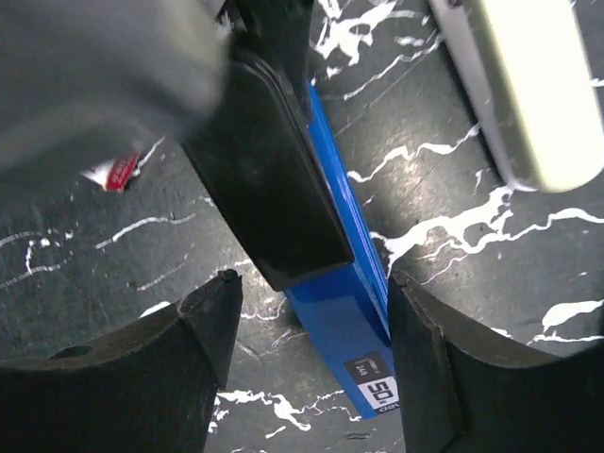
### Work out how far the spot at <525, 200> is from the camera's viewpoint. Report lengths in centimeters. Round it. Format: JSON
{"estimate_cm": 18}

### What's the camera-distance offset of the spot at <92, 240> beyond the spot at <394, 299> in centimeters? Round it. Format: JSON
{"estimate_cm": 8}

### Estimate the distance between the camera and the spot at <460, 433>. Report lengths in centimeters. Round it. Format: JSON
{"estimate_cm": 7}

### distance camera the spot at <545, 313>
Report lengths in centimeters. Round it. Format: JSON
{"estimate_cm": 18}

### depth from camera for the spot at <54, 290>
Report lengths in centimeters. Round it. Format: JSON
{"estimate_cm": 22}

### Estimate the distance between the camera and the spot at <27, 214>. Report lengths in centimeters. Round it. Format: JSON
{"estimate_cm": 22}

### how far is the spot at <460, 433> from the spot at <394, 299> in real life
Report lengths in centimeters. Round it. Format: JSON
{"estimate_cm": 6}

